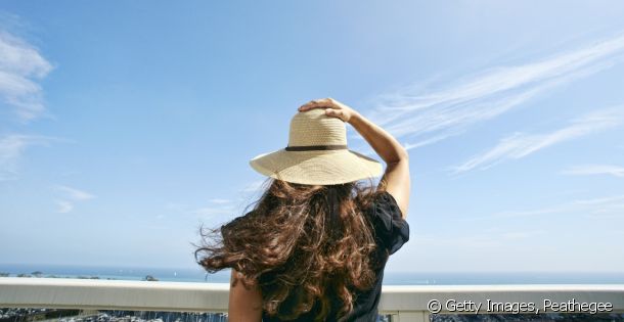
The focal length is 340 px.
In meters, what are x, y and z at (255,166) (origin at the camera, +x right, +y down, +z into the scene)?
(-0.21, 0.02, 1.24)

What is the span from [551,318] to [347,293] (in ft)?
4.25

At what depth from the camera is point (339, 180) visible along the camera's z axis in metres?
1.07

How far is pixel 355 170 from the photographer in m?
1.13

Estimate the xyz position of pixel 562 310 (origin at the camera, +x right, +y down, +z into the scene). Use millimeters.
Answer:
(1206, 720, 1620)

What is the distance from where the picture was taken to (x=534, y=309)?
1.60 m

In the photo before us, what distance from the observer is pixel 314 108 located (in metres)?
1.26

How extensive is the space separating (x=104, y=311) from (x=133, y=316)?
0.12 metres

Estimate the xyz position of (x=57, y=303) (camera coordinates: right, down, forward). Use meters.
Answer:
(-1.07, 0.60, 1.42)

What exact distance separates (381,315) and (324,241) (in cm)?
82

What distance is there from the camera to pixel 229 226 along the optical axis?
103 cm

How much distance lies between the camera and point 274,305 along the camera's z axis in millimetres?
936

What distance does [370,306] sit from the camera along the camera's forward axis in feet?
3.51

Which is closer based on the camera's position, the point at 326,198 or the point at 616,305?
the point at 326,198

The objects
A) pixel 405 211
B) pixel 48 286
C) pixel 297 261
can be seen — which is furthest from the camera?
pixel 48 286

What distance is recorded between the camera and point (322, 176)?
1.08 meters

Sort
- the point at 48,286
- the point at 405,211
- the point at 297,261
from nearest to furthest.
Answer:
the point at 297,261, the point at 405,211, the point at 48,286

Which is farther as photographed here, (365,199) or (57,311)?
(57,311)

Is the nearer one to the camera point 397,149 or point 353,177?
point 353,177

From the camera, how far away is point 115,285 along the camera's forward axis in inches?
56.8

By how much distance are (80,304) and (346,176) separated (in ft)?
4.17

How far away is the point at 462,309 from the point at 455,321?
0.22 feet

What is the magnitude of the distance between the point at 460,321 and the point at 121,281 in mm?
1581
